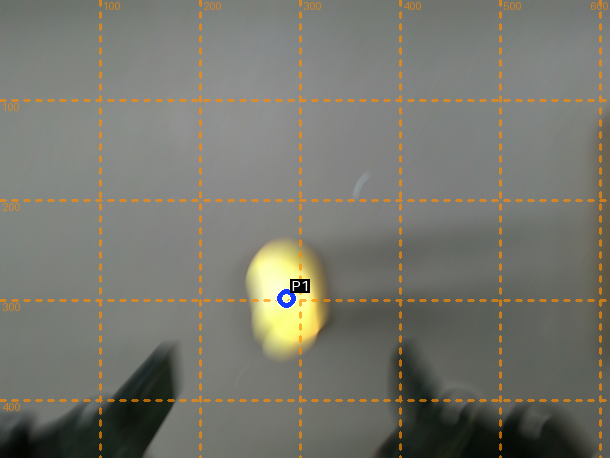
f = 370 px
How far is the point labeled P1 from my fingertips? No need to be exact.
approximately 14 cm
